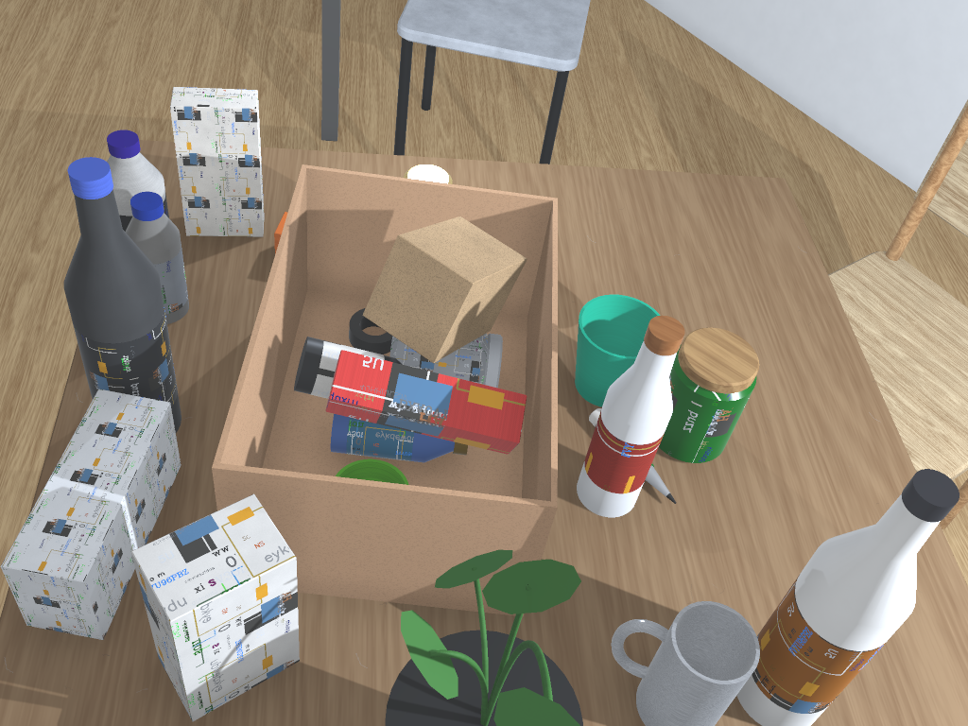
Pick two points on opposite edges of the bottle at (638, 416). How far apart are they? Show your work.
Physical span ≈ 5.6 cm
Endpoints: (603, 405), (665, 426)
Span in pixels = √((665 − 603)² + (426 − 405)²) = 65 px
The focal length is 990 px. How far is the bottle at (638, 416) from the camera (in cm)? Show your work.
Distance = focal length × physical span ÷ span in pixels = 990 × 5.6 ÷ 65 = 85.3 cm
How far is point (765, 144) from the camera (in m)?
3.027
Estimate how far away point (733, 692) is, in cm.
74.4
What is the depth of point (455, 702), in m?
0.684
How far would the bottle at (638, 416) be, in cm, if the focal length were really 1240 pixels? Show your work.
Distance = focal length × physical span ÷ span in pixels = 1240 × 5.6 ÷ 65 = 106.8 cm
